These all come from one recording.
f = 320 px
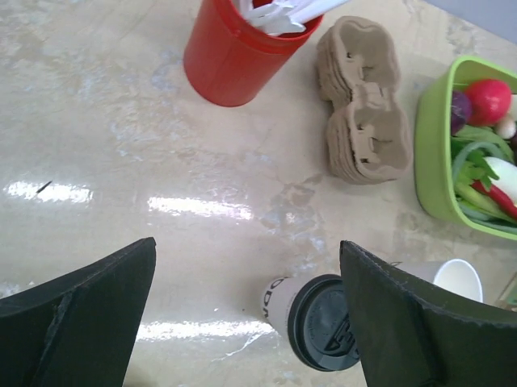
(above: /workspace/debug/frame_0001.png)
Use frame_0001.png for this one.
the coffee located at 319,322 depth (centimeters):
28.8
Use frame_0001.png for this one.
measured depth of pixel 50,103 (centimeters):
32.5
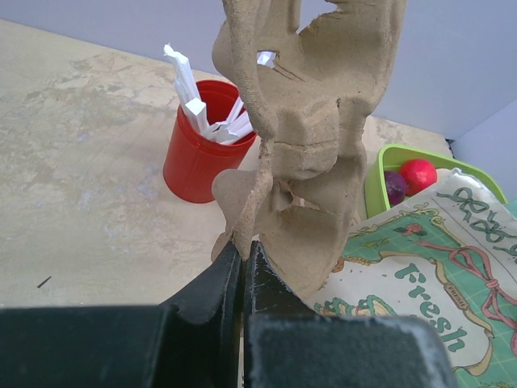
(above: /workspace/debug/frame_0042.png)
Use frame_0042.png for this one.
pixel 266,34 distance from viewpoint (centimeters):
14.2
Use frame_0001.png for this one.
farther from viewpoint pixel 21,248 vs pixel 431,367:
pixel 21,248
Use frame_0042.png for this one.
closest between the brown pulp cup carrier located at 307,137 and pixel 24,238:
brown pulp cup carrier located at 307,137
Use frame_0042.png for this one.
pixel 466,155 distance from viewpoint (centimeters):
87.0
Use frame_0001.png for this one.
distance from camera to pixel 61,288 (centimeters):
8.7
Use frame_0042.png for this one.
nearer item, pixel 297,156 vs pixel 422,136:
pixel 297,156
